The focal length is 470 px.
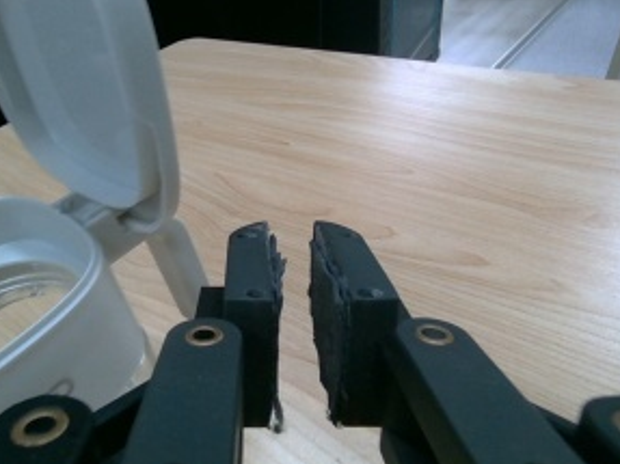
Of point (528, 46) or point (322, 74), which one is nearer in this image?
point (322, 74)

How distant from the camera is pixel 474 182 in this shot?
0.994 feet

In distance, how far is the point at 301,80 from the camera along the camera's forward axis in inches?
17.95

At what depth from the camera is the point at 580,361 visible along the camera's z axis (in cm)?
20.1

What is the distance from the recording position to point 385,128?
36.7 centimetres

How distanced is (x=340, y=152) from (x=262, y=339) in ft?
0.936

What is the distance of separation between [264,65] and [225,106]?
0.097m

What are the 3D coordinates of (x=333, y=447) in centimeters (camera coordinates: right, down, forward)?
(0.8, 8.2, 17.8)

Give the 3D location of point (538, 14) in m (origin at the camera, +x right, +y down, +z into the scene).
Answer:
(1.044, -1.007, 2.304)

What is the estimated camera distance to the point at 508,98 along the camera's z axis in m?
0.386

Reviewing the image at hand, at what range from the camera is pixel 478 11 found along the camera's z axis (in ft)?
8.014

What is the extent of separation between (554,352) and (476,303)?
0.037 m

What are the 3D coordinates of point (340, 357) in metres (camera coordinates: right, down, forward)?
(0.005, 0.021, 0.079)

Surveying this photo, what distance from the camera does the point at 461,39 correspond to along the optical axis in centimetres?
215.4

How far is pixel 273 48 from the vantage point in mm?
536

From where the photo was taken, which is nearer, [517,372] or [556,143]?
[517,372]

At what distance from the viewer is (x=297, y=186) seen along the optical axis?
1.035 feet

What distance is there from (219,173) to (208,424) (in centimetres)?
30.3

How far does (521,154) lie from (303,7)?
3.498ft

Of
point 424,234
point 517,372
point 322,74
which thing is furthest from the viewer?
point 322,74

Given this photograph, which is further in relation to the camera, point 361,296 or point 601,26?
point 601,26

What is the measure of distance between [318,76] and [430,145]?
0.165 meters

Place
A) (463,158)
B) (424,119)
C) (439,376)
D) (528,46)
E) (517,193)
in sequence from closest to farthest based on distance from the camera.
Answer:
(439,376)
(517,193)
(463,158)
(424,119)
(528,46)
